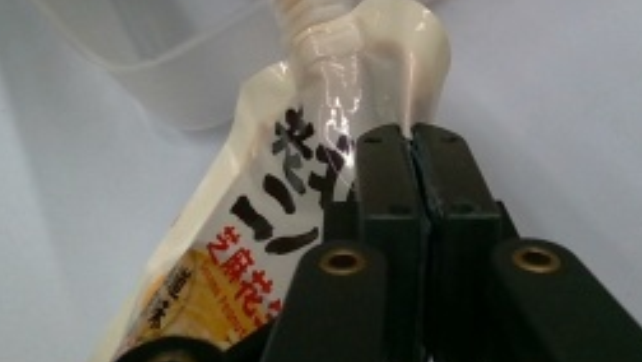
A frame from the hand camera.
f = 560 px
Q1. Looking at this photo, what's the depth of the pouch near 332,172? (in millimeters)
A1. 112 mm

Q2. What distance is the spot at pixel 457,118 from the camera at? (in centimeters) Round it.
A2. 19 cm

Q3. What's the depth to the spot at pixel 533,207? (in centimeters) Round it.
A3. 17 cm

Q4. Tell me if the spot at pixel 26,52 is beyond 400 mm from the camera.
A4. No

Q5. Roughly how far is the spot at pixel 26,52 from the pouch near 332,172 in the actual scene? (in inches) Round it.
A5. 8 in

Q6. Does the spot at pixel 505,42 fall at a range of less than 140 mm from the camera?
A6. No

